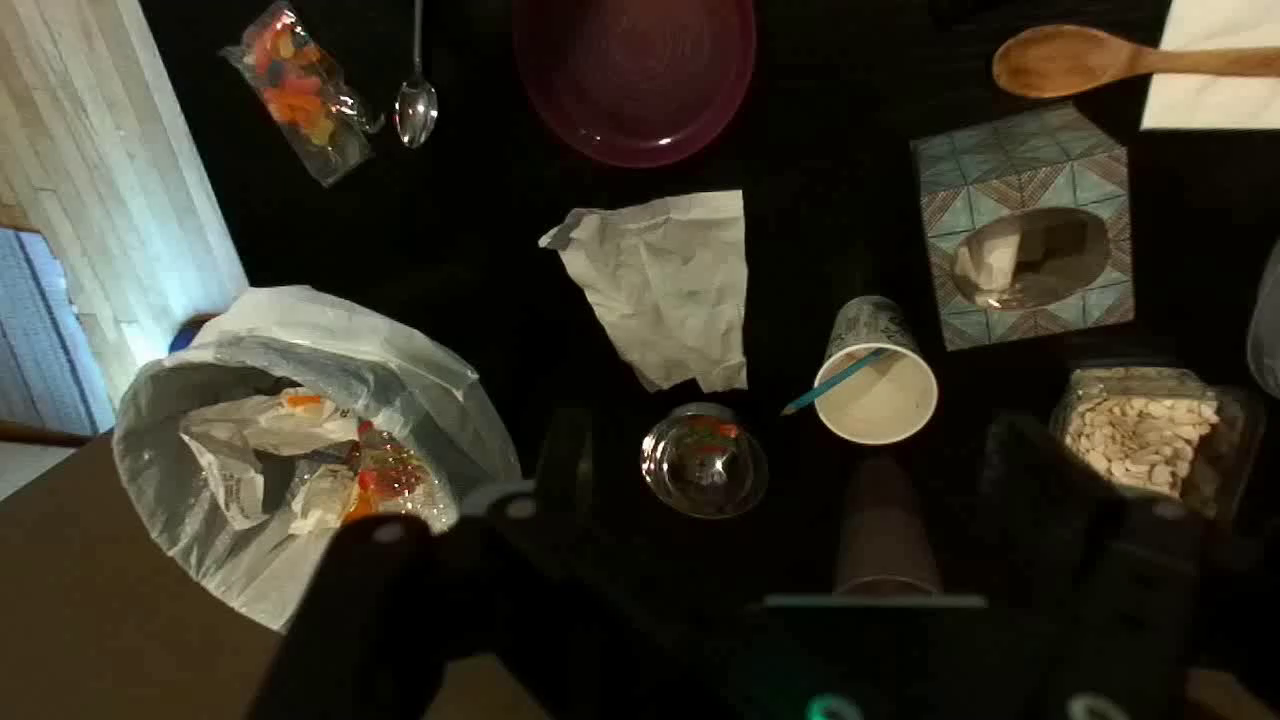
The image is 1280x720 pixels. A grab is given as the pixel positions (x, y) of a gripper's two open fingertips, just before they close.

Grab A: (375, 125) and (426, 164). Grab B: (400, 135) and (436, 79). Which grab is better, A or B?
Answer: B

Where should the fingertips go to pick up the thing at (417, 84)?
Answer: [[398, 67], [439, 148]]

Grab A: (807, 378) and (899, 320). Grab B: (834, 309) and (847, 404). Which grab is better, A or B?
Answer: B

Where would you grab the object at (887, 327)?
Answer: [[821, 331], [873, 377]]

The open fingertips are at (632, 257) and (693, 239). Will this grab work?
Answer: No

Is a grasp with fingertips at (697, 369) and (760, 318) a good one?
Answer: No

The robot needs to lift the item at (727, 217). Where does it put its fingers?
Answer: [[645, 302], [688, 262]]

